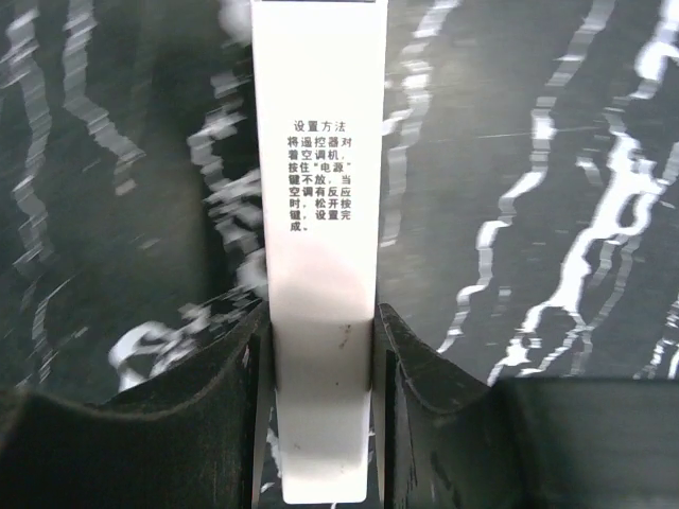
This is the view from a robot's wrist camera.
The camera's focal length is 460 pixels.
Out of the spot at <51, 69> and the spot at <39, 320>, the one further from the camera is the spot at <39, 320>.
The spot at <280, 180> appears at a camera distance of 11 cm.
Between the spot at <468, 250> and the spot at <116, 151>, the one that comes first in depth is the spot at <116, 151>.
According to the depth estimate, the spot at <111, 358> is 15 cm from the camera.
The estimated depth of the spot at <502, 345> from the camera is 17 cm.
